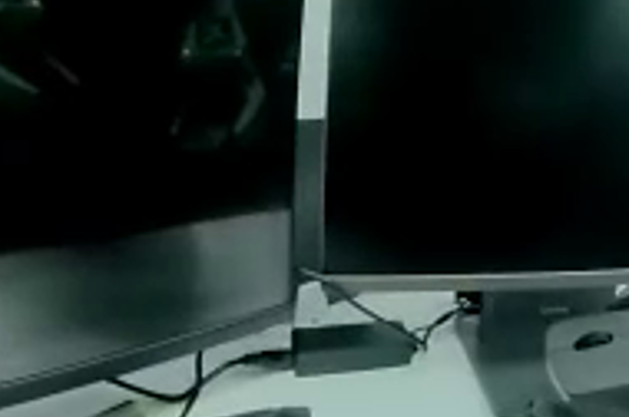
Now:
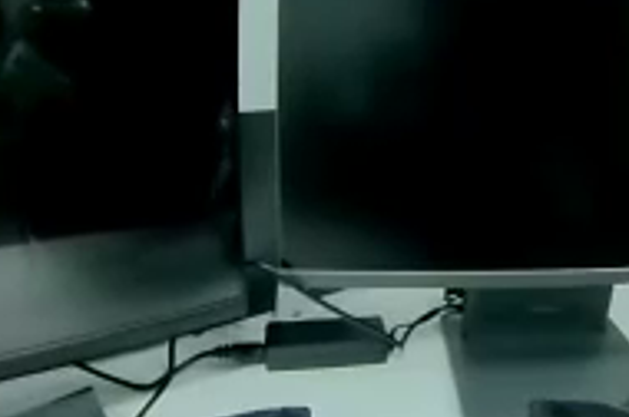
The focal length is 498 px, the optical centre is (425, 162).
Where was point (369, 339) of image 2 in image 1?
[394, 342]
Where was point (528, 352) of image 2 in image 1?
[537, 353]
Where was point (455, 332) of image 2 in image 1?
[470, 334]
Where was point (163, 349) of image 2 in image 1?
[190, 359]
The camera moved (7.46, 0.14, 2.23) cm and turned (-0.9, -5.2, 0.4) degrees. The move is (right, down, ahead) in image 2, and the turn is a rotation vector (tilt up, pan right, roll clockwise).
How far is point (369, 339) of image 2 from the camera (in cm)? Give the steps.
In image 1: (394, 342)
Lens distortion: small
Corrected for the turn = (394, 342) rotated by (0.9, 5.2, -0.4) degrees = (441, 333)
Disparity in x = 441 − 369 = 72 px
Pixels from centre = 441 − 425 = 16 px
Depth = (focal length × move right − pixels from centre × move ahead) / disparity = (498 × 7.46 − 16 × 2.23) / 72 = (3715.08 − 35.68) / 72 = 3679.4 / 72 = 51.1 cm
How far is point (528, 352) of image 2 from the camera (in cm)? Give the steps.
In image 1: (537, 353)
Lens distortion: too large to triangulate
Estimated depth ≈ 52.1 cm
